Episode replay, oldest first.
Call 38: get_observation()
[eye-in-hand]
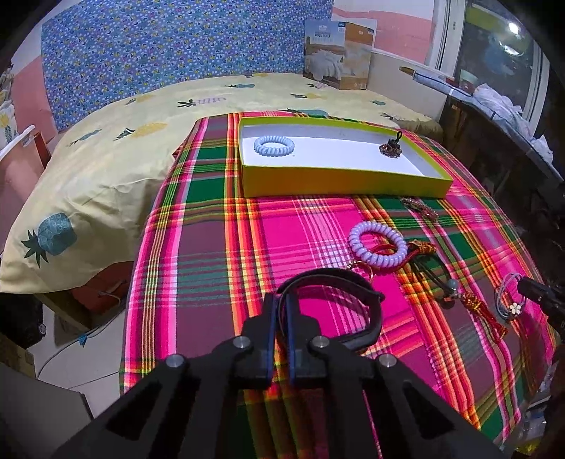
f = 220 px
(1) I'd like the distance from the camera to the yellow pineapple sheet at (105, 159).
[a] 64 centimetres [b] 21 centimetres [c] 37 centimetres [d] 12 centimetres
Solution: c
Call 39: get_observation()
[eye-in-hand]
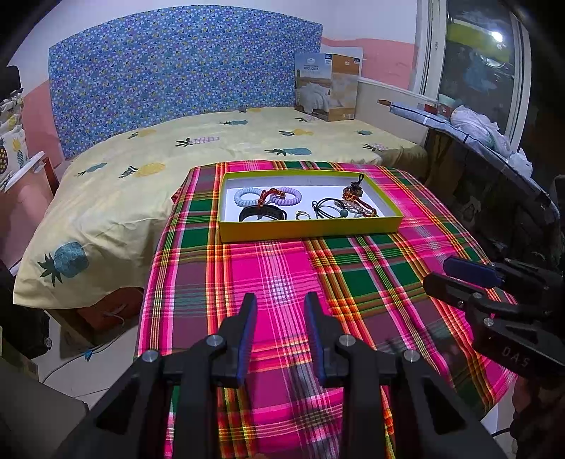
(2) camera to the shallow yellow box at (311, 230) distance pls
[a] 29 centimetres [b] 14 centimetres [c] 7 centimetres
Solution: a
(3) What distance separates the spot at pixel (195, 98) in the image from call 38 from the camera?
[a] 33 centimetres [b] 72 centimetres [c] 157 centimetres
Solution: b
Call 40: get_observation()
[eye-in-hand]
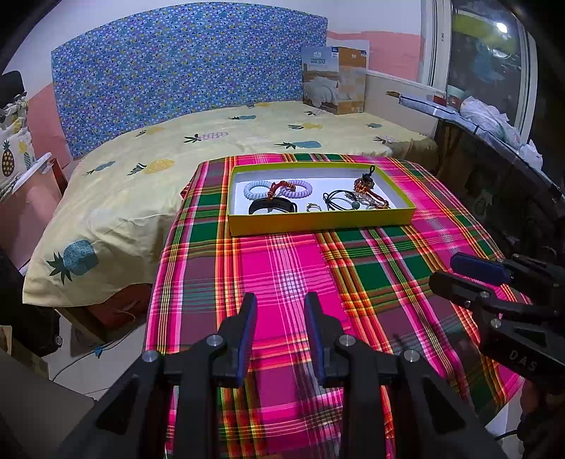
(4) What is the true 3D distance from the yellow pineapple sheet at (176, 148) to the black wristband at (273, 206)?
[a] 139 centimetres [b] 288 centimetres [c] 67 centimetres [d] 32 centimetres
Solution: c
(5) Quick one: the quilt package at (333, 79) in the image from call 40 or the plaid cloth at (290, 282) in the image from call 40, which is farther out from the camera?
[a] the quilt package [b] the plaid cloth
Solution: a
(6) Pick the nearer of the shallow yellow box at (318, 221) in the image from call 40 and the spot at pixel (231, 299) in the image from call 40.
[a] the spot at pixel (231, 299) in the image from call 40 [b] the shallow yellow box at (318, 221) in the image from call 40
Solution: a
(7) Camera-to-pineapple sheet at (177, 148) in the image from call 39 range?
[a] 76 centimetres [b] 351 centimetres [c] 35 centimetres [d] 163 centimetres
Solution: a
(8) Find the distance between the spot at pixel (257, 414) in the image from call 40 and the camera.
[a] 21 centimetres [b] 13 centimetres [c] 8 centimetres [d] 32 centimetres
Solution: b
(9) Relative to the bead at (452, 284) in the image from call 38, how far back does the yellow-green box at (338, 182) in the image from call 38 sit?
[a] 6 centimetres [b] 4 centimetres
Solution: a
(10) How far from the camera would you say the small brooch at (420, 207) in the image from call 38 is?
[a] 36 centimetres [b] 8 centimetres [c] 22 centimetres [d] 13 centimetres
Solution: c
